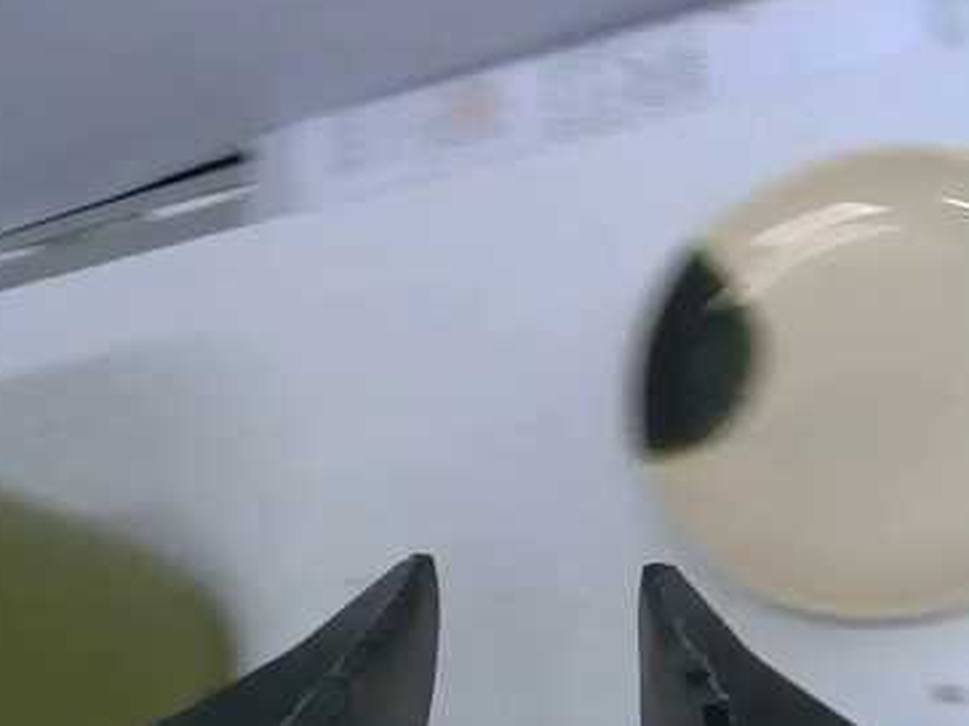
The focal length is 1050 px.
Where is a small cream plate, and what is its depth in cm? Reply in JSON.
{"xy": [890, 391], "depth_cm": 32.3}
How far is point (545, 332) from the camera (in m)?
0.385
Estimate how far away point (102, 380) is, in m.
0.470
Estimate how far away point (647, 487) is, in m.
0.351
